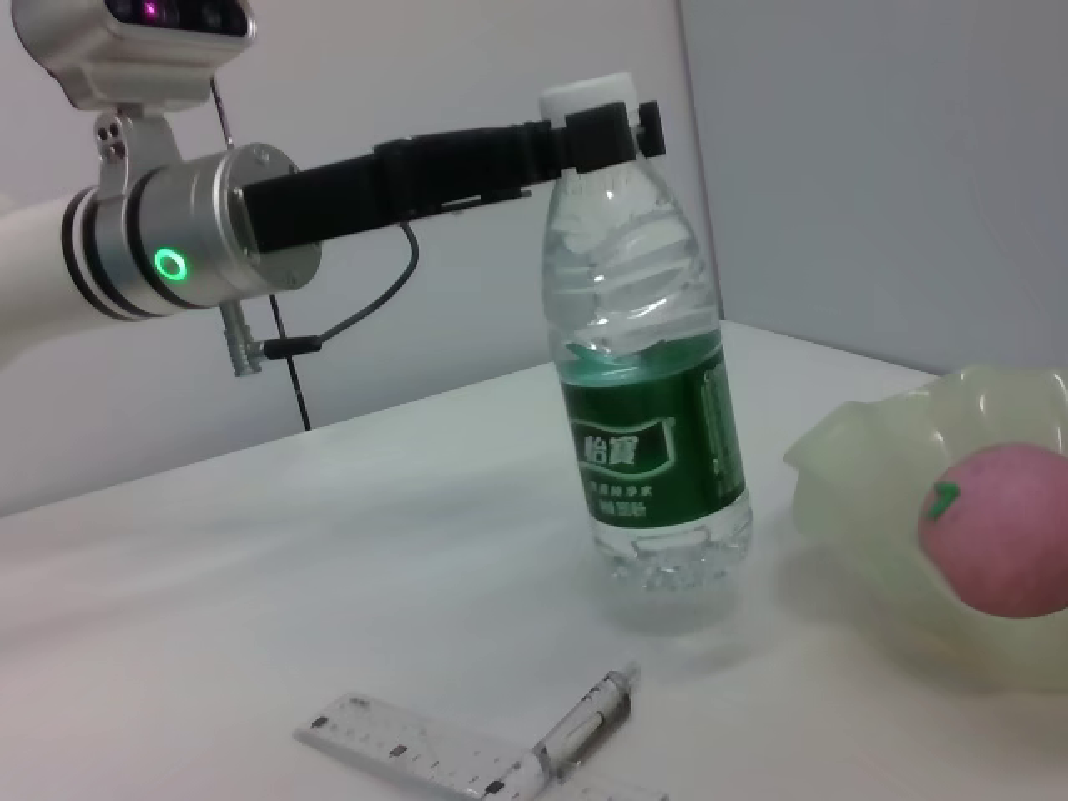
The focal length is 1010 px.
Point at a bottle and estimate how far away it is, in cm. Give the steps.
Position in the image: (631, 309)
Edges: (608, 170), (680, 587)
Size in pixels = √((680 - 608)² + (587 - 170)²) = 423 px
Actual size ≈ 15.3 cm
Distance = focal length × actual size / size in pixels = 1010 × 15.3 / 423 = 36.5 cm
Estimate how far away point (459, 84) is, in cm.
76.4
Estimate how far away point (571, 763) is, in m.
0.332
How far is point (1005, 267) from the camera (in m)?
0.564
